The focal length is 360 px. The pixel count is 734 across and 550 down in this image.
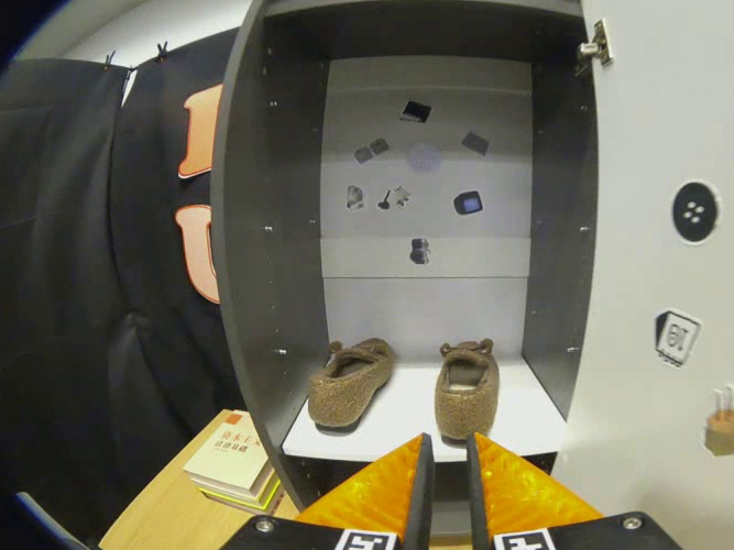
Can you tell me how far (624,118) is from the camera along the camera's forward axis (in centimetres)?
22.0

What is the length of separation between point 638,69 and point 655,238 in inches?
6.52

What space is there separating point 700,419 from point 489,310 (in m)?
0.438

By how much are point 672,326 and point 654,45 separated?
9.87 inches

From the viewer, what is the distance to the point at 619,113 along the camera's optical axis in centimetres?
22.6

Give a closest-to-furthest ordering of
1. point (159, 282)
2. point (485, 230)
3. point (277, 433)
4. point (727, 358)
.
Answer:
point (727, 358) < point (277, 433) < point (485, 230) < point (159, 282)

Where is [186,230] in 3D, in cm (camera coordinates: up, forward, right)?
(12.3, 79.1, -44.2)

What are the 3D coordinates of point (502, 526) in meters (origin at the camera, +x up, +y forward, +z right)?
(-0.079, 0.070, 0.032)

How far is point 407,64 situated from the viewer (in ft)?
1.625

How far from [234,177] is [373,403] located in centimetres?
34.9

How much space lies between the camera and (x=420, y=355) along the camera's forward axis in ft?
1.963

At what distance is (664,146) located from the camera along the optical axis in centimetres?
17.5

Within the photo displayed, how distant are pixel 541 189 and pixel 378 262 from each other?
0.923 feet

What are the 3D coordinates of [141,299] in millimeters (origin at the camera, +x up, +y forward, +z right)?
(-68, 865, -640)

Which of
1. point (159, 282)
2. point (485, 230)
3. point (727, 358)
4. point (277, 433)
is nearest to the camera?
point (727, 358)

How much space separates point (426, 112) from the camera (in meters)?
0.513

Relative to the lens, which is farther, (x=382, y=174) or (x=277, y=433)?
(x=382, y=174)

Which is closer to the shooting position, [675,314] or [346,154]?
[675,314]

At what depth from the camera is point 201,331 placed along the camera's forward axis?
858 millimetres

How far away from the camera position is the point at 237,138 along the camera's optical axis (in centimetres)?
31.0

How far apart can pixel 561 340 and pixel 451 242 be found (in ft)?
0.804

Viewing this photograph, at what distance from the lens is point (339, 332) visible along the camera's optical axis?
0.605 metres
